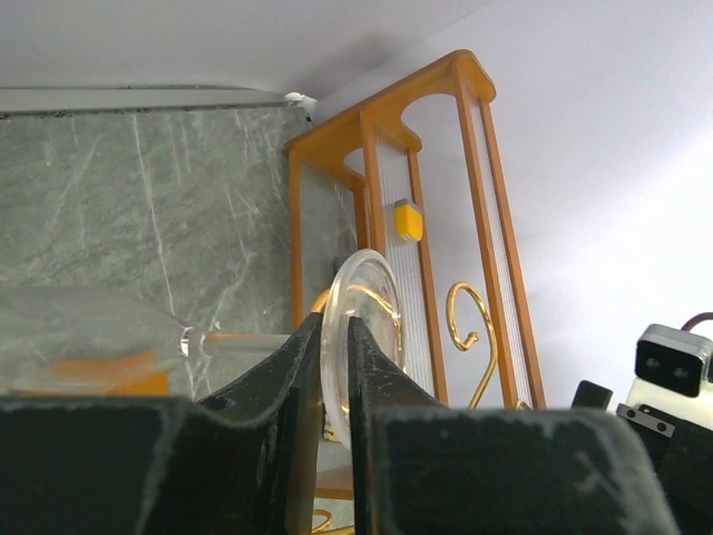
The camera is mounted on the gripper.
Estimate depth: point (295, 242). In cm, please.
63.7 centimeters

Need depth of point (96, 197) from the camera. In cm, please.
42.6 centimeters

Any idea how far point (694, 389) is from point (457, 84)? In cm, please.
38.5 centimeters

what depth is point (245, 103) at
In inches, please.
25.1 inches

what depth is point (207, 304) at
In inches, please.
19.8 inches

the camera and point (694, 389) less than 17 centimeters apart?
No

